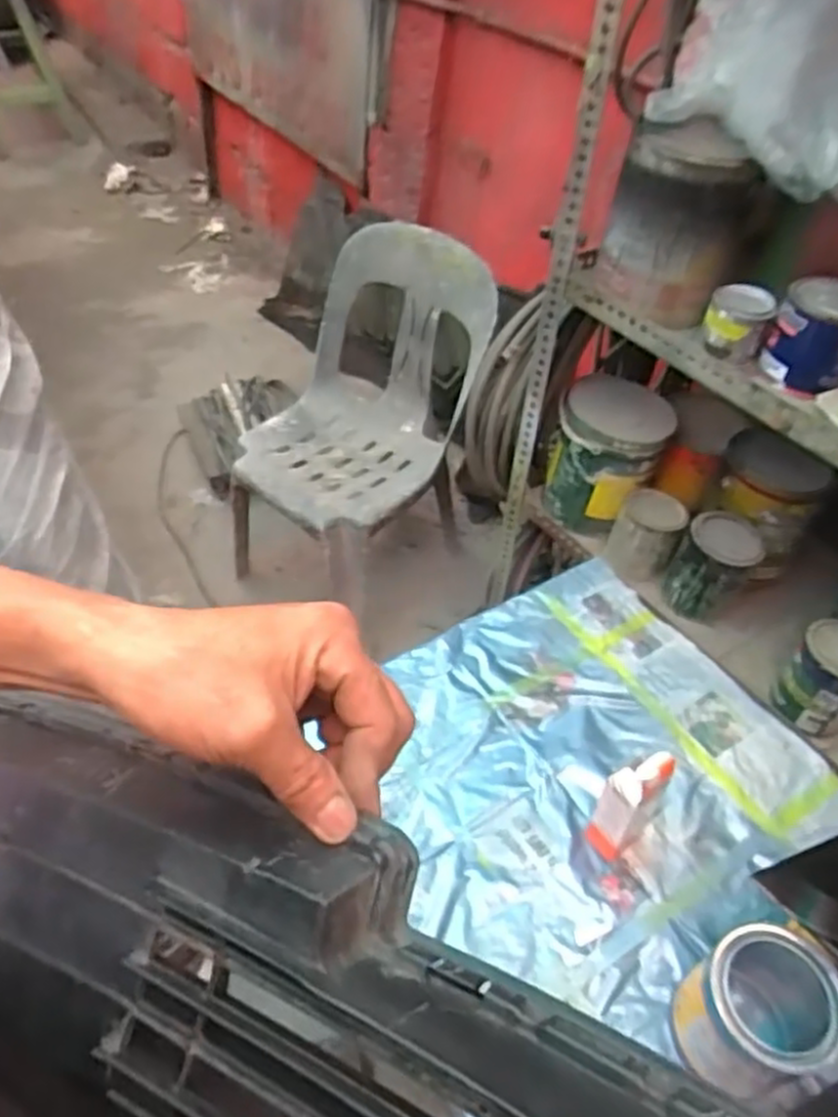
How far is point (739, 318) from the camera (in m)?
0.876
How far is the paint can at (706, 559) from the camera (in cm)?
114.6
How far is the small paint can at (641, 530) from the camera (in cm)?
120.0
